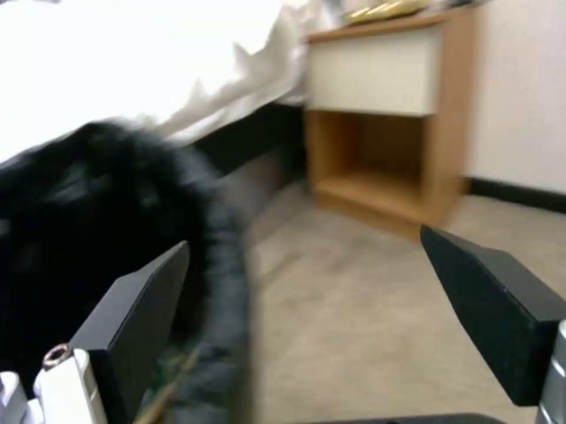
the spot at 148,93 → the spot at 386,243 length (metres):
0.662
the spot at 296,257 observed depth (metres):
0.832
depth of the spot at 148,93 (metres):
0.580
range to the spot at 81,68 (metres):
0.506
